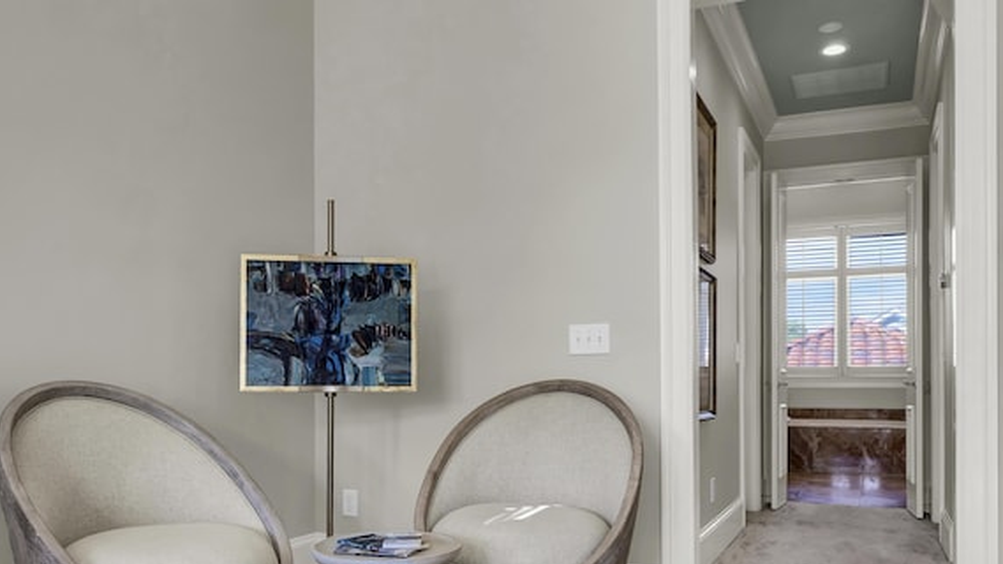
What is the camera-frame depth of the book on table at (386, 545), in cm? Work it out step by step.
Edge pixels: (335, 544), (427, 545)
Physical size across the view ≈ 23.1 cm
Size in the image = √((427 - 335)² + (545 - 544)²) = 92 px
Focal length ≈ 810 px
Depth = focal length · physical size / size in the image = 810 · 23.1 / 92 = 203.4 cm
